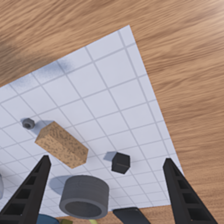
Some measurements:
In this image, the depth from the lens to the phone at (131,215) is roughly 17.8 in.
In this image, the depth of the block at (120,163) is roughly 11.3 in.
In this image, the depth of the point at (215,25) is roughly 6.9 in.
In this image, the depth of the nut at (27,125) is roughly 10.6 in.
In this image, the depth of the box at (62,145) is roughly 10.1 in.
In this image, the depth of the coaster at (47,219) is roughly 20.6 in.
